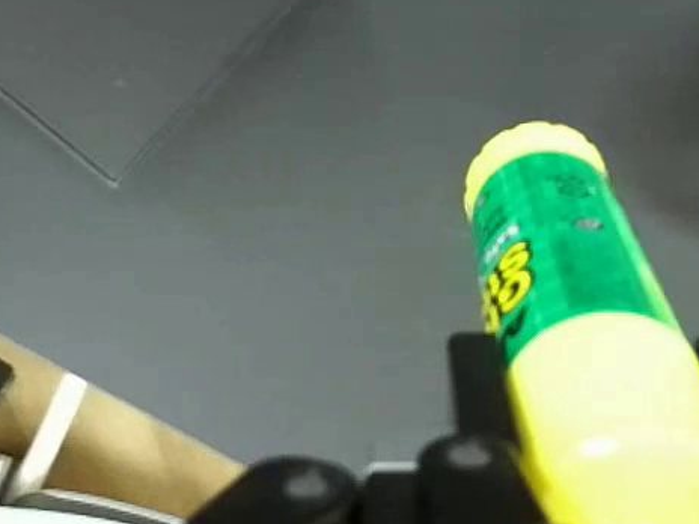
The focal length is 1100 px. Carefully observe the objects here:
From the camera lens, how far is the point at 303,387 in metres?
0.527

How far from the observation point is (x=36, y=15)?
0.370 meters

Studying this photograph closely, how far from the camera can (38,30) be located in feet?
1.221

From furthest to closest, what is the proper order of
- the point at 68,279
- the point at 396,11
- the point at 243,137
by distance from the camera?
the point at 68,279
the point at 243,137
the point at 396,11

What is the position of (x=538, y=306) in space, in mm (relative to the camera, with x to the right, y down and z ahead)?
(29, 7, 167)

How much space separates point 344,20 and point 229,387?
0.187 meters

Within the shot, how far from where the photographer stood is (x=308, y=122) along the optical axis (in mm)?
463

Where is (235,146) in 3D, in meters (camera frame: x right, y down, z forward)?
(-0.048, -0.048, 0.470)

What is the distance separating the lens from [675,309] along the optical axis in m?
0.494

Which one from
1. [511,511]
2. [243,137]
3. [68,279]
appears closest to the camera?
[511,511]

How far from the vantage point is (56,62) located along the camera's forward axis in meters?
0.377

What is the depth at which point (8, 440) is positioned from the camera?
1411mm

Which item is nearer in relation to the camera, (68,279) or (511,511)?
(511,511)

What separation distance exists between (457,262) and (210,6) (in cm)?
17.7

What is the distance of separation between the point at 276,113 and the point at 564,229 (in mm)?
291

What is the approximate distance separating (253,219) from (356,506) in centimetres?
37.2

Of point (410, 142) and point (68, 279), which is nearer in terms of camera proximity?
point (410, 142)

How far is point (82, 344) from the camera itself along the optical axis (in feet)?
1.716

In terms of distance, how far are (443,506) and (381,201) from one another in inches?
14.40

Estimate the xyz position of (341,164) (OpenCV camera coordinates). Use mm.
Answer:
(-3, -41, 471)

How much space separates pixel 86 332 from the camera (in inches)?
20.48

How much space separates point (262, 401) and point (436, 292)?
0.103 metres

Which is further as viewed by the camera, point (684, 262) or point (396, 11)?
point (684, 262)
